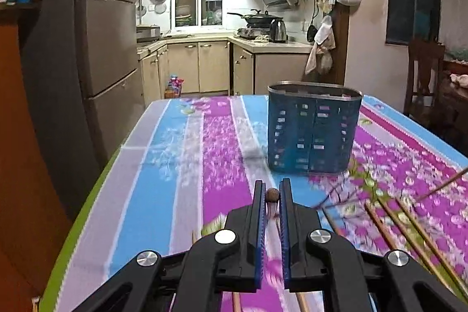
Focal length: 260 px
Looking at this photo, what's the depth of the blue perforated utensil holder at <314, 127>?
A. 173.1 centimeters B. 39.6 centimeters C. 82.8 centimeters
B
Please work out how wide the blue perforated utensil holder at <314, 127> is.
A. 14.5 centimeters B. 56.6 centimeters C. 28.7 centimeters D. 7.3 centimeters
A
